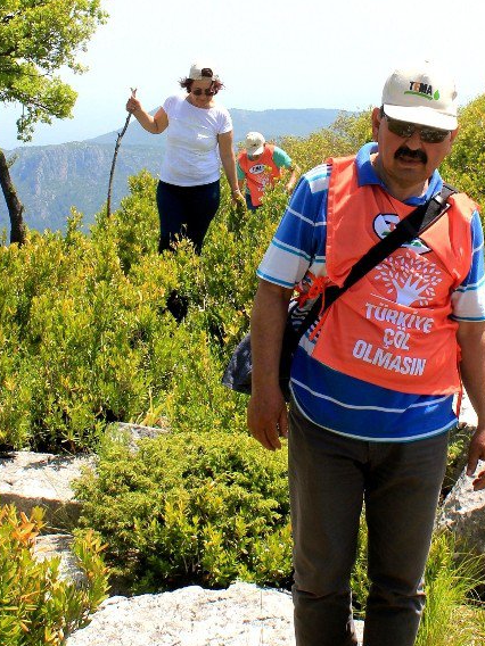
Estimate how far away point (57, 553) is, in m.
3.866
